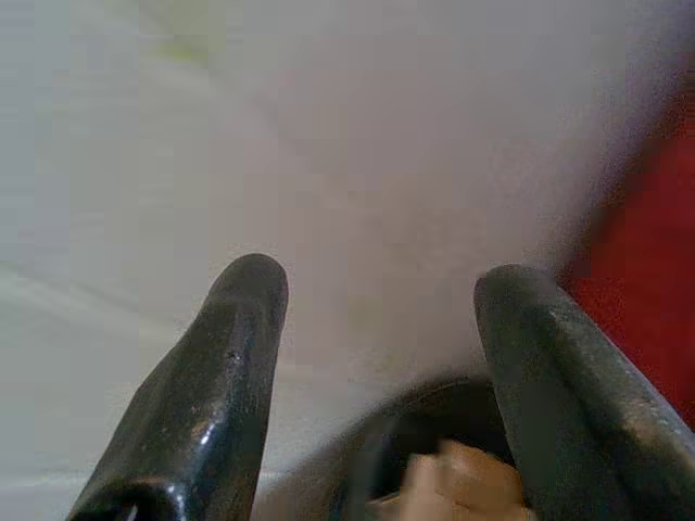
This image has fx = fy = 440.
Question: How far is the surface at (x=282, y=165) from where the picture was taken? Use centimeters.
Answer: Around 19.2 cm.

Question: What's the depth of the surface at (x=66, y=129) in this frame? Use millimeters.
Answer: Close to 141 mm.

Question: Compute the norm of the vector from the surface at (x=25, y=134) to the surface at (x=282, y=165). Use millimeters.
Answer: 90 mm

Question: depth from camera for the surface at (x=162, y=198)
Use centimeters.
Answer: It's roughly 17.1 cm from the lens.

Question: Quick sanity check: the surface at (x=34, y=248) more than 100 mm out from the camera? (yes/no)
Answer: Yes

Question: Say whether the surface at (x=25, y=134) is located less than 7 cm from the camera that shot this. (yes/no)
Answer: No

